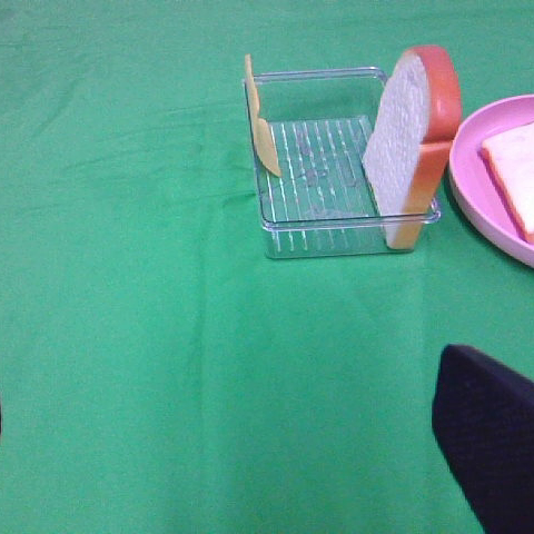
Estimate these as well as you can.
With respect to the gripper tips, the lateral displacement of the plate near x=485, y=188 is 24.0 centimeters to the right.
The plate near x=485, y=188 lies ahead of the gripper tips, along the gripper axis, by 36.3 centimeters.
